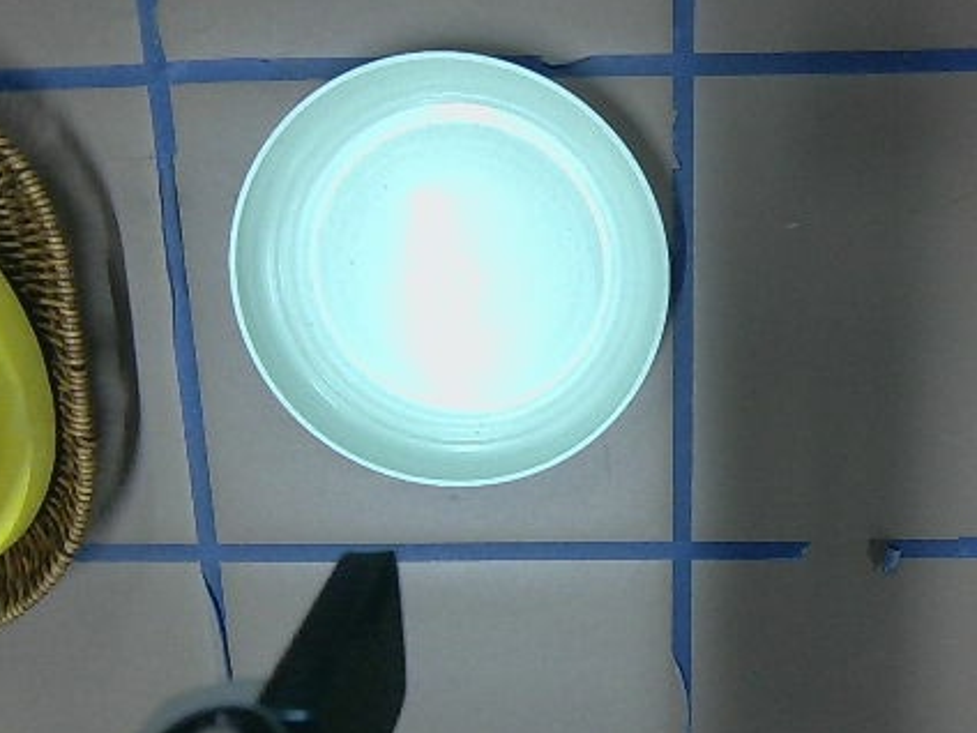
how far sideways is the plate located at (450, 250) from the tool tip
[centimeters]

Measured left/right from the fingertips, the plate located at (450, 250) sits 10.9 centimeters to the left.

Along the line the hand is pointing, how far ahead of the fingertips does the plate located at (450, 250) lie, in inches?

Only counting the approach direction, the plate located at (450, 250) is forward of the fingertip plane by 13.3 inches.

